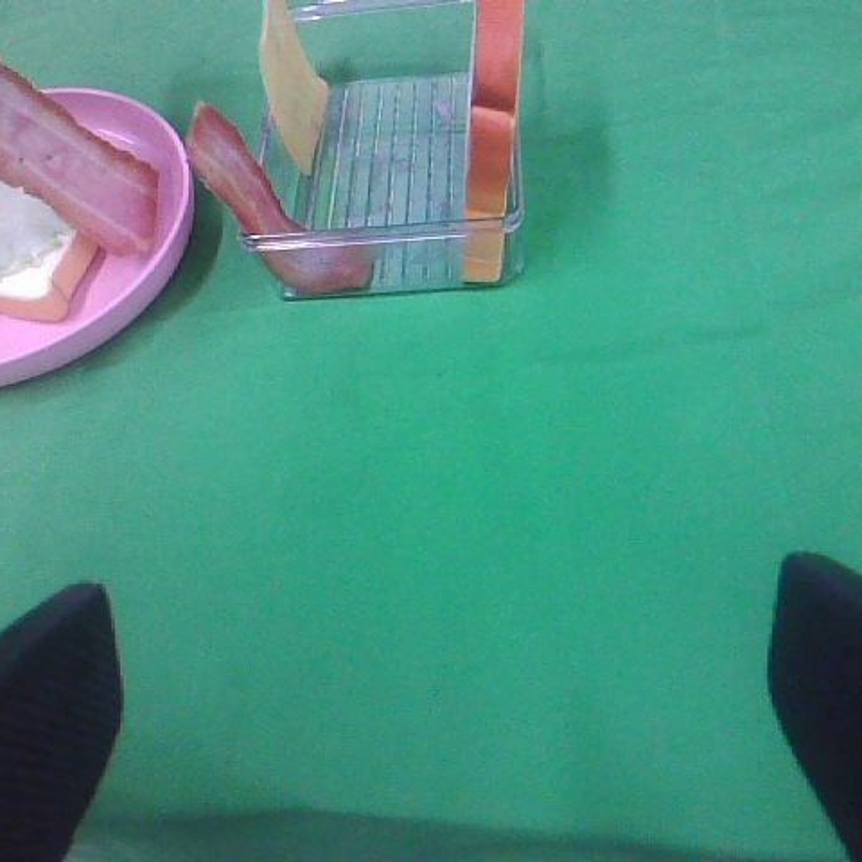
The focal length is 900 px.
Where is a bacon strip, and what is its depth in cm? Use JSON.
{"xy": [26, 142], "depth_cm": 40.0}
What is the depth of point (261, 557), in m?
0.364
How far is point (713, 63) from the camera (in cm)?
49.8
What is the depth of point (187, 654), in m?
0.346
